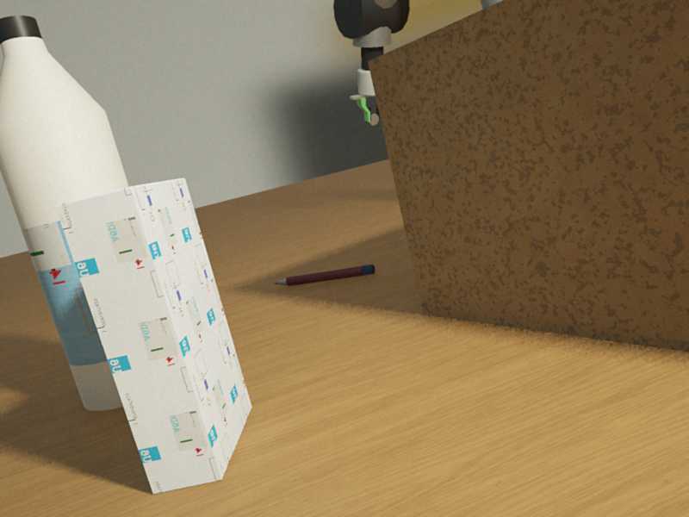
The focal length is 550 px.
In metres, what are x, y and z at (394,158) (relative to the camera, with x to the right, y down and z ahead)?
(0.042, -0.083, 0.454)

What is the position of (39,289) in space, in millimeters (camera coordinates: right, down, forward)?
(-791, 81, 1417)

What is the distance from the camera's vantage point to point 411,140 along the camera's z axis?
0.433 meters

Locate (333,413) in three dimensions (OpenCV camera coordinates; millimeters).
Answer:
(-7, 96, 341)

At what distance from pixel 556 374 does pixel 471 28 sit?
226mm

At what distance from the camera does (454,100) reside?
0.387 m

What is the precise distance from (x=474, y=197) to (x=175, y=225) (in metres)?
0.212

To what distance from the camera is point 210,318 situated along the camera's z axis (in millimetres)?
336

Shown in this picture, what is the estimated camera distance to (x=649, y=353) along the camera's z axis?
12.55 inches

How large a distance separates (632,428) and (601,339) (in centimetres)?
10.6

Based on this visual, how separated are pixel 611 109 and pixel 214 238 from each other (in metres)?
1.447

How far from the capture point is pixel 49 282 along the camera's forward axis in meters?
0.426

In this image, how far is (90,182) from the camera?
42.0cm

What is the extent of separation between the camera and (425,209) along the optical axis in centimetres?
44.4

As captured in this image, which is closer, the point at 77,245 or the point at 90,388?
the point at 77,245

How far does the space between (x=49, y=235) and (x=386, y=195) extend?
4.348 feet

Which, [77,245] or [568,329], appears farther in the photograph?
[568,329]

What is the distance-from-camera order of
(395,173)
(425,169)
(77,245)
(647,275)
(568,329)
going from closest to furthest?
(77,245), (647,275), (568,329), (425,169), (395,173)

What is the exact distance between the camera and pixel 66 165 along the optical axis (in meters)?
0.410

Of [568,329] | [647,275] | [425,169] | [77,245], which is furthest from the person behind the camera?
[425,169]

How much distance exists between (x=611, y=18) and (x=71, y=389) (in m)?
0.527

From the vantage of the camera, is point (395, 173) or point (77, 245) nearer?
point (77, 245)

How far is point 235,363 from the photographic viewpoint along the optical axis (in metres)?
0.364
